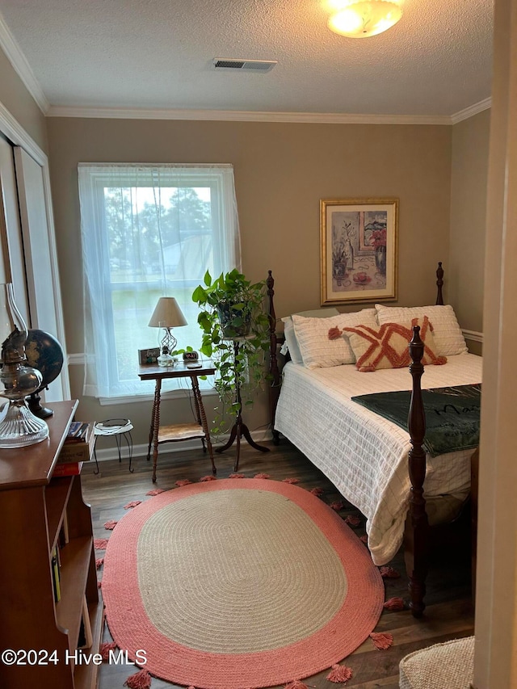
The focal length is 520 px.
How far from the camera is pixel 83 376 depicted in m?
3.78

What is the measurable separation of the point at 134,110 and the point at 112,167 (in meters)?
0.43

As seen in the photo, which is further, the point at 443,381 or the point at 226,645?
the point at 443,381

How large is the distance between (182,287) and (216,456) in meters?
1.29

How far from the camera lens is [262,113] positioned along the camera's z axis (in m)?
3.80

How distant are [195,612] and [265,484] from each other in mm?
1267

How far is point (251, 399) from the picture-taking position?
4.10m

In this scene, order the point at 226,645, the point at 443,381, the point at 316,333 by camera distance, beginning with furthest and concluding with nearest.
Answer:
the point at 316,333, the point at 443,381, the point at 226,645

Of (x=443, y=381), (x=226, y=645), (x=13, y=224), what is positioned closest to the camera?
(x=226, y=645)

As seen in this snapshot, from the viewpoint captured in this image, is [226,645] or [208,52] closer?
[226,645]

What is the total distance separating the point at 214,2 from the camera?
2.12 meters

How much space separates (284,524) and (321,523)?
0.20 metres

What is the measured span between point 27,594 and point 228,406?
2773mm

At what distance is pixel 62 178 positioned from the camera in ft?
11.8

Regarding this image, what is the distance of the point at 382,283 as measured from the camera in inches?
166

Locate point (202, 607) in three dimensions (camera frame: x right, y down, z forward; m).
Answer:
(-0.24, 1.11, 2.19)

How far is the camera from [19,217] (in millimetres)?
2682

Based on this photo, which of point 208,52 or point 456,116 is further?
point 456,116

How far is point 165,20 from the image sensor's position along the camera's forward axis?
7.50 feet

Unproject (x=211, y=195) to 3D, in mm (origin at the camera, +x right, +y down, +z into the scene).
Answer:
(-350, -1106, 3826)

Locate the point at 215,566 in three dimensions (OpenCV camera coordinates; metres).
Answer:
(-0.21, 1.06, 2.47)

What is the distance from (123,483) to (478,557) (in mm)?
3017

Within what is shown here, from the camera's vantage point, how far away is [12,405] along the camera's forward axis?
4.97ft
